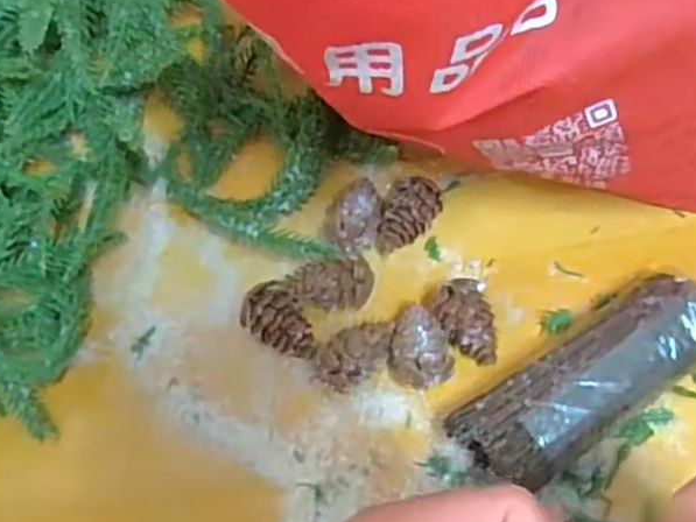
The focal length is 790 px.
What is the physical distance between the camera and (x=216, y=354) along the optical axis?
0.336m

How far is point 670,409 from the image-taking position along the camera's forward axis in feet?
0.984

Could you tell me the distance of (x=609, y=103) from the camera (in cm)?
25.5

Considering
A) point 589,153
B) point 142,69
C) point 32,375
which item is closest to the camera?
point 589,153

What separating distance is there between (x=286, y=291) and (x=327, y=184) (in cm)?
6.3

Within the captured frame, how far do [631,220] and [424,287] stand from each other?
9.7cm

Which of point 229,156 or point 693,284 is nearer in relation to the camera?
point 693,284

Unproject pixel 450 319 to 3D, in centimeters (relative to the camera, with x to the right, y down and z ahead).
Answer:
(4.1, 2.3, 31.2)

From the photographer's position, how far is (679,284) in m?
0.301

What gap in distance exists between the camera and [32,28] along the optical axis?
33.8 cm

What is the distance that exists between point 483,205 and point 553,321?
0.208ft

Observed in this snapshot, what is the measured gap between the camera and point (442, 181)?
0.359 metres

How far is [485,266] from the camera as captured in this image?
34.0cm

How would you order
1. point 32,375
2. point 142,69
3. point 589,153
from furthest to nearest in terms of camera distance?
point 142,69 > point 32,375 > point 589,153

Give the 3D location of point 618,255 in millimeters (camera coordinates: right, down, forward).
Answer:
(117, -2, 335)

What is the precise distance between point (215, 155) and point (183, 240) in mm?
44

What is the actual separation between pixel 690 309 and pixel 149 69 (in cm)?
25.7

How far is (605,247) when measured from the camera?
13.33 inches

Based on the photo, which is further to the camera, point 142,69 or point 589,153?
point 142,69

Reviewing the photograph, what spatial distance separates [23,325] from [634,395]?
0.781 feet

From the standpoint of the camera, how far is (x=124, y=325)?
0.345 meters

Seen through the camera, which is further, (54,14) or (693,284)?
(54,14)

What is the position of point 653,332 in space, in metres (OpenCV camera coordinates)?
(0.115, 0.027, 0.293)
